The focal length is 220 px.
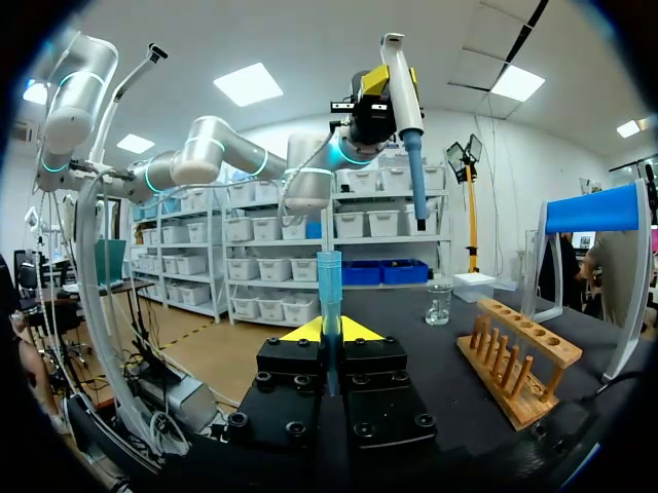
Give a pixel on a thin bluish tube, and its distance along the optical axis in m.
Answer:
[330,294], 0.099 m

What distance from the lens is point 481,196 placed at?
86.23 inches

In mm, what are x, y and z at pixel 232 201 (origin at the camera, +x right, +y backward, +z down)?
(-1121, -2214, -428)

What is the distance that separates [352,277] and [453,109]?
8.319 feet

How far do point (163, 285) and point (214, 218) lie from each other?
4.694ft

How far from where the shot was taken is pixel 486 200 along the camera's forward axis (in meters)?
2.173

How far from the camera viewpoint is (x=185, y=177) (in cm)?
45.5

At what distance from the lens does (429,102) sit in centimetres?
212.7

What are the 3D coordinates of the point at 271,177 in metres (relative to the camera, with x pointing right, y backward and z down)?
(-0.212, -0.706, -0.217)

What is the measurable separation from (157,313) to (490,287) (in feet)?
11.603

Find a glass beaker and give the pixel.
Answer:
(439,304)

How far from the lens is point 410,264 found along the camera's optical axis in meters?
2.133

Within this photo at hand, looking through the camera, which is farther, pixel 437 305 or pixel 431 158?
pixel 431 158

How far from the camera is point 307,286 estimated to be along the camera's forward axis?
6.802 feet

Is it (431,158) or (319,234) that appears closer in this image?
(319,234)

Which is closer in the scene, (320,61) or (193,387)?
(193,387)

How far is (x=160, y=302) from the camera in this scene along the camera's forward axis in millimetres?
2689

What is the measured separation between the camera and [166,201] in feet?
8.557

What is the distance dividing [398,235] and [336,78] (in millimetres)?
1790
